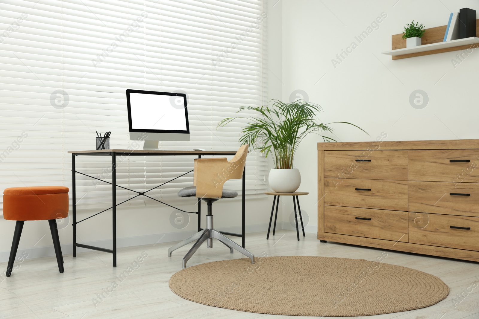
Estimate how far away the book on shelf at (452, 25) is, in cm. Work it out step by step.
Endpoints: (451, 12), (450, 40)
True size ≈ 21.6 cm
Size in pixels = √((451 − 450)² + (40 − 12)²) = 28 px
Focal length ≈ 420 px
Depth = focal length × true size ÷ size in pixels = 420 × 21.6 ÷ 28 = 324.0 cm
